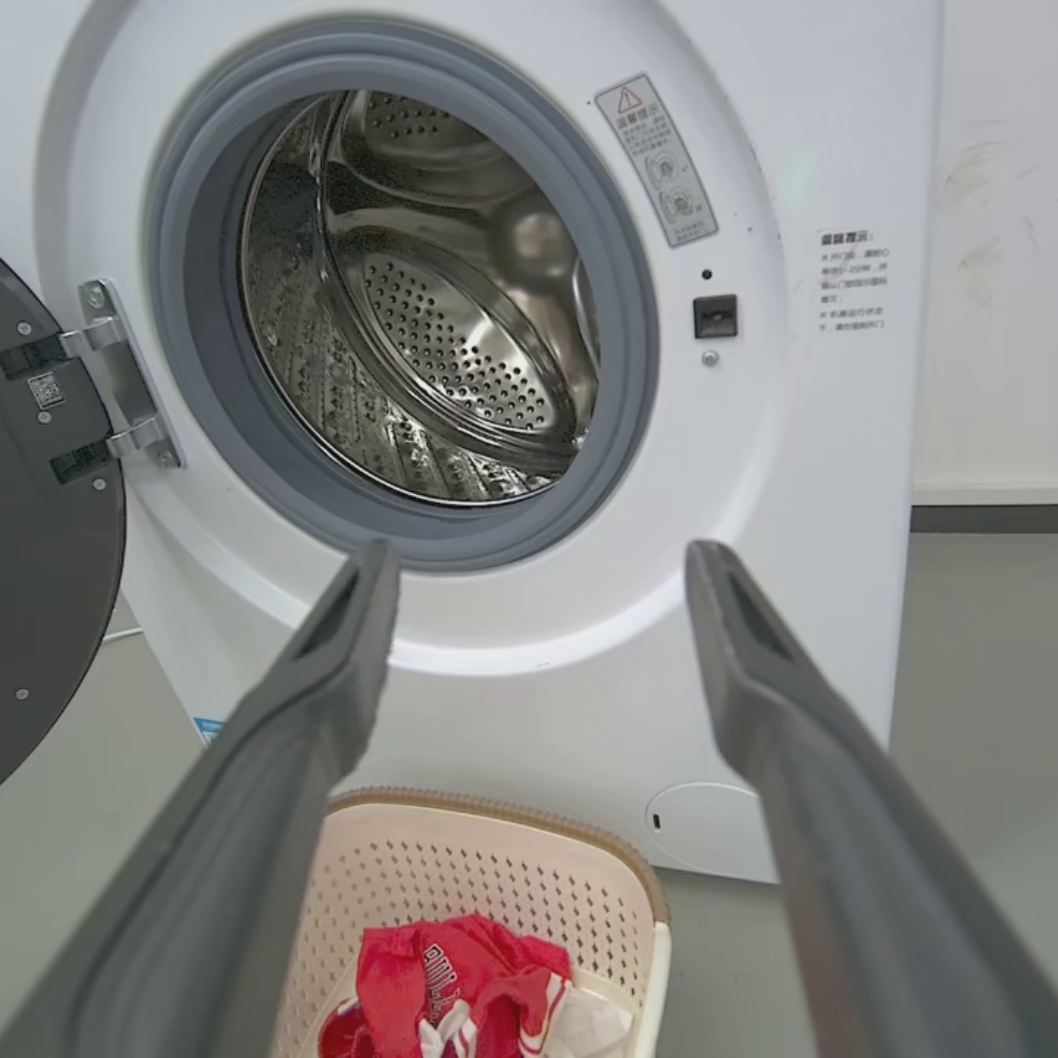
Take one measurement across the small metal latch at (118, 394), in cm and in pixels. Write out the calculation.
True span ≈ 11.2 cm
Edge pixels: (79, 297), (141, 451)
Apparent span = √((141 − 79)² + (451 − 297)²) = 166 px
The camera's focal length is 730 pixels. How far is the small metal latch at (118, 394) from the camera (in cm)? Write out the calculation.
Depth = focal length × true span / apparent span = 730 × 11.2 / 166 = 49.3 cm
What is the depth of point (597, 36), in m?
0.329
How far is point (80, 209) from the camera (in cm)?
46.6
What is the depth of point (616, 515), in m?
0.457
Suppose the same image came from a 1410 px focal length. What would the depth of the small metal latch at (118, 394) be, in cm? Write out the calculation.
Depth = focal length × true span / apparent span = 1410 × 11.2 / 166 = 95.1 cm
